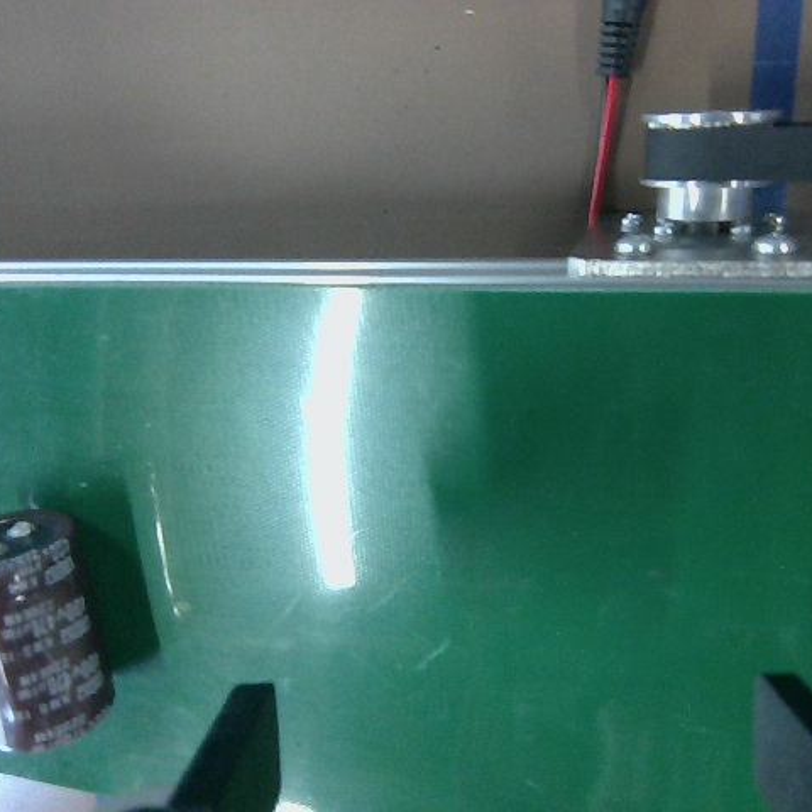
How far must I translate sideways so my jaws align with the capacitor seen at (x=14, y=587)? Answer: left by 11.0 cm
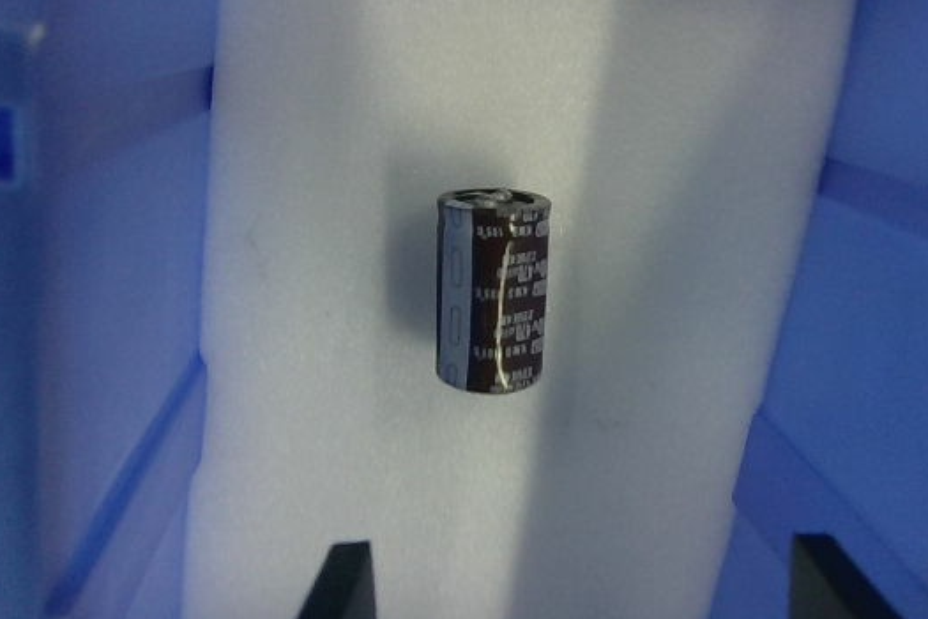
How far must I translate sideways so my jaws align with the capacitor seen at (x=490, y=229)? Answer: left by 1.9 cm
